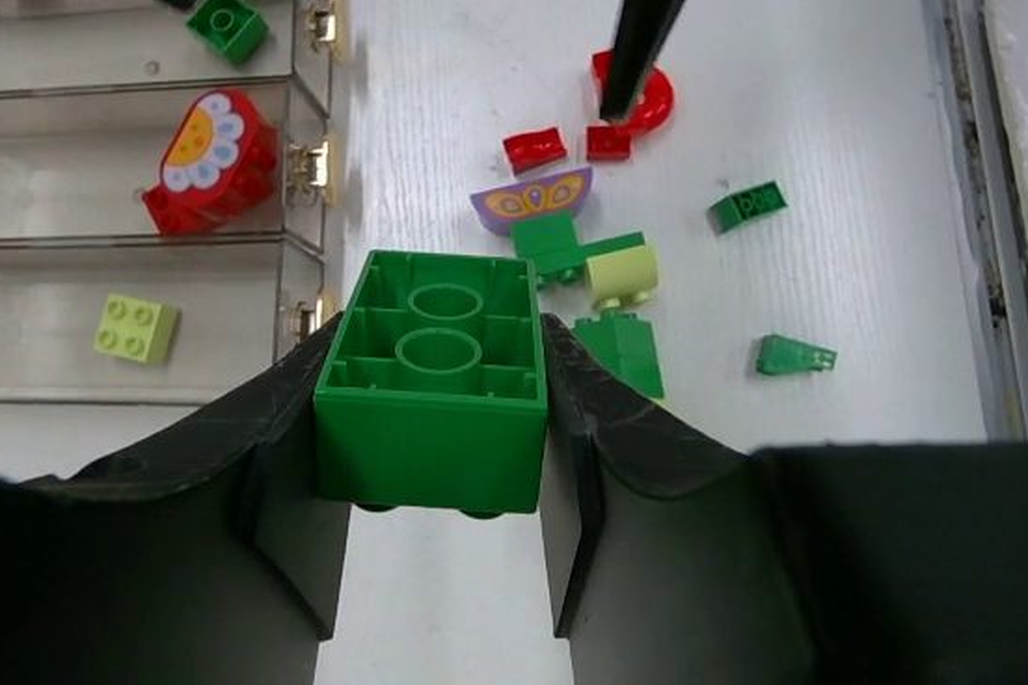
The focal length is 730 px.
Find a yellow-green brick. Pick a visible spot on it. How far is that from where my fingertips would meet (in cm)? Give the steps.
Where the fingertips would meet: pixel (442, 328), depth ≈ 14.9 cm
Yellow-green brick: pixel (138, 328), depth ≈ 38.5 cm
Forward = object depth − fingertip depth = 38.5 − 14.9 = 23.6 cm
Right of the fingertips ≈ -17.0 cm
Down from the fingertips ≈ 2.6 cm
Straight-line distance = √(forward² + right² + down²) = √(23.6² + (-17.0)² + 2.6²) = 29.2 cm
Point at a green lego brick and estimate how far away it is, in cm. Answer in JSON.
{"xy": [432, 388], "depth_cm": 10.6}
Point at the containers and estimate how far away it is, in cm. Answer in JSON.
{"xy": [94, 241], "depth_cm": 35.4}
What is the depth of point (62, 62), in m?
0.443
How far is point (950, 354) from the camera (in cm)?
36.2
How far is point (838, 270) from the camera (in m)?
0.376
